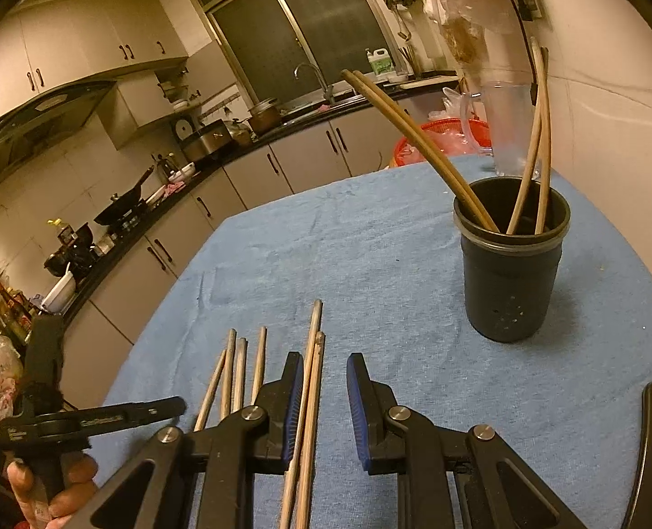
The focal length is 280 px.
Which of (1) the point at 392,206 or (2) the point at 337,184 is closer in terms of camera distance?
(1) the point at 392,206

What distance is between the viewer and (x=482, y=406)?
14.6 cm

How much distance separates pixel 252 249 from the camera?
17.81 inches

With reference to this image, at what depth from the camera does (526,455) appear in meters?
0.105

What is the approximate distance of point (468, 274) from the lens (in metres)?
0.174

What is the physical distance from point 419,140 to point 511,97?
267mm

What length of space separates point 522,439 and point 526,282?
99mm

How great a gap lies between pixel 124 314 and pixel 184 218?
57.5 centimetres

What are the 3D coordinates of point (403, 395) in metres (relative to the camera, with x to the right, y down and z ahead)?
(0.056, 0.092, 0.177)

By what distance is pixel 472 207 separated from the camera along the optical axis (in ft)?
0.528

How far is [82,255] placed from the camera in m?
0.784

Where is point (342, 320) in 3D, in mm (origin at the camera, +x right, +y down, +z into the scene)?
(15, 52, 257)

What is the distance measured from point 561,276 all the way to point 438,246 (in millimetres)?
139

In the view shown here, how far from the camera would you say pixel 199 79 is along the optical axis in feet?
5.375

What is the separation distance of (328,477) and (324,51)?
2147mm

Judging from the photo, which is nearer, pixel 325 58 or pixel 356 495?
pixel 356 495

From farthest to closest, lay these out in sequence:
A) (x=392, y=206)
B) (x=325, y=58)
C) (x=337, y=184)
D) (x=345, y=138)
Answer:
(x=325, y=58) > (x=345, y=138) > (x=337, y=184) > (x=392, y=206)

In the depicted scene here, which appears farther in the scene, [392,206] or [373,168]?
[373,168]

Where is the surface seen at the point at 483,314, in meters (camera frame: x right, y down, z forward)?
(0.114, 0.034, 0.175)

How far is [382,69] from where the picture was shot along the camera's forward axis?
1485mm

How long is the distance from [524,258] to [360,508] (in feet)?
0.579

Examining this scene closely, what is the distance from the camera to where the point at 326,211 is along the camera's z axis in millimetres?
458

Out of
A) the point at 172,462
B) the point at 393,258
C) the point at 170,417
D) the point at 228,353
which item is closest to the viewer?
the point at 172,462
